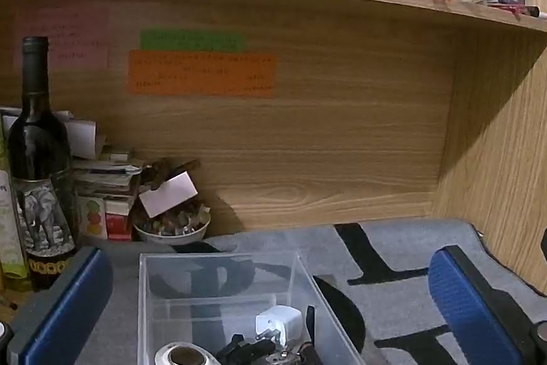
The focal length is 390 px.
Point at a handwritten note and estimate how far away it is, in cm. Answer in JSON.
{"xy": [154, 72], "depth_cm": 50.7}
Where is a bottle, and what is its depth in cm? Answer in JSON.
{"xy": [39, 143], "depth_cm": 32.3}
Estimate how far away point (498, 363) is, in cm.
6.6
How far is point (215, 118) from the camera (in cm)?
54.5
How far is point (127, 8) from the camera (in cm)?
47.4
